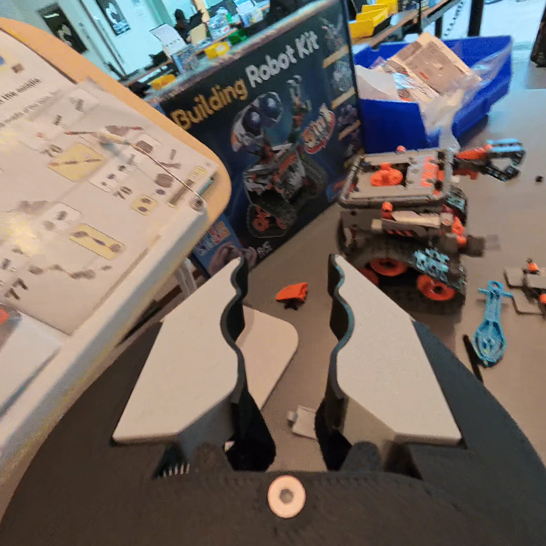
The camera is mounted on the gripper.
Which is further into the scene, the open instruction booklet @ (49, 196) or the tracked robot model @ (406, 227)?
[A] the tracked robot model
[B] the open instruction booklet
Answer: [A]
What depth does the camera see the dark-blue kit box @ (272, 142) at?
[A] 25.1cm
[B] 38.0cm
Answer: [B]
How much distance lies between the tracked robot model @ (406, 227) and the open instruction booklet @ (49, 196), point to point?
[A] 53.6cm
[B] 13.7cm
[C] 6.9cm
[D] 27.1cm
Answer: [D]
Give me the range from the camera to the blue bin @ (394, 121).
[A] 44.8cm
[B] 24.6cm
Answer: [A]
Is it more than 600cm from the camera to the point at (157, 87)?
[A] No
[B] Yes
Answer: [A]
